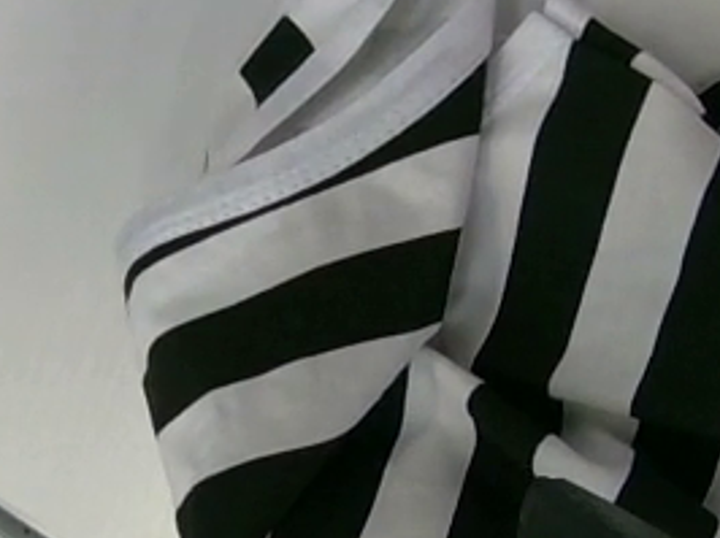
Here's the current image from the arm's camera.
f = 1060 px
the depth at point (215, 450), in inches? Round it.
9 in
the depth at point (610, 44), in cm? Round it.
25 cm
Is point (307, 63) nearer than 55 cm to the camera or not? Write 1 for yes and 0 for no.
1
